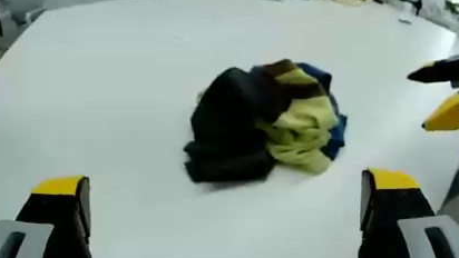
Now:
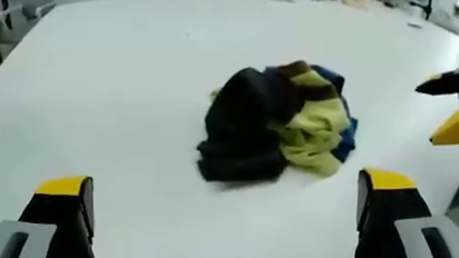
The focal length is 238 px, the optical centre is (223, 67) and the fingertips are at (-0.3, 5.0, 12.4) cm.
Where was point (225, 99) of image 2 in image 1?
[210, 100]
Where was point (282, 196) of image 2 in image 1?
[272, 195]
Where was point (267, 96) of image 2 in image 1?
[254, 95]
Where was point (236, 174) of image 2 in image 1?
[224, 174]
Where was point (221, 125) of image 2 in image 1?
[207, 125]
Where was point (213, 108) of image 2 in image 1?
[198, 109]
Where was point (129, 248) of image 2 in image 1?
[122, 250]
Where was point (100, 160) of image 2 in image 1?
[91, 163]
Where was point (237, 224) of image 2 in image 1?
[227, 224]
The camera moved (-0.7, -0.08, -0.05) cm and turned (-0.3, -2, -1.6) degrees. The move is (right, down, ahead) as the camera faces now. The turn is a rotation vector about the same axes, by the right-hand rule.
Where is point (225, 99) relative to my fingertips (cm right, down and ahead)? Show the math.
Match in image 1: (210, 100)
Lens distortion: small
Corrected for the turn = (210, 100) rotated by (0.3, 2, 1.6) degrees = (217, 98)
Parallax in x = 217 - 225 = -8 px, too small to triangulate
Estimated depth ≈ 24.7 cm
Right of the camera = (x - centre x) * depth / focal length = (225 - 223) * 24.7 / 238 = 0.2 cm
Down from the camera = (y - centre y) * depth / focal length = (99 - 67) * 24.7 / 238 = 3.3 cm
Offset = (right, down, depth) - fingertips = (0.2, 3.3, 24.7) - (-0.3, 5.0, 12.4) = (0.5, -1.7, 12.3) cm
Between the fingers? no
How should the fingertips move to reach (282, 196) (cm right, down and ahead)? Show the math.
Match in image 1: (272, 195)
Lens distortion: too large to triangulate
Estimated depth ≈ 20.1 cm
Right of the camera ≈ 5.7 cm
Down from the camera ≈ 12.5 cm
Offset = (right, down, depth) - fingertips = (5.7, 12.5, 20.1) - (-0.3, 5.0, 12.4) = (6.0, 7.5, 7.7) cm
Between the fingers? no
